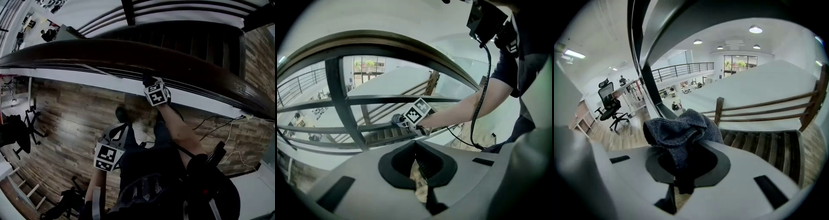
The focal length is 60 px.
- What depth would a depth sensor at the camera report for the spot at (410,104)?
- 2.2 m.
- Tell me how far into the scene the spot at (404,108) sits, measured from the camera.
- Somewhere near 2.2 m.
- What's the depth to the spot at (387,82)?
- About 1.5 m.
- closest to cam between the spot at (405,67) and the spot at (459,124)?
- Pretty sure it's the spot at (459,124).
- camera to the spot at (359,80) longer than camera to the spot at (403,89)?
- yes
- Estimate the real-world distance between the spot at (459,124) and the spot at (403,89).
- ~1.6 m
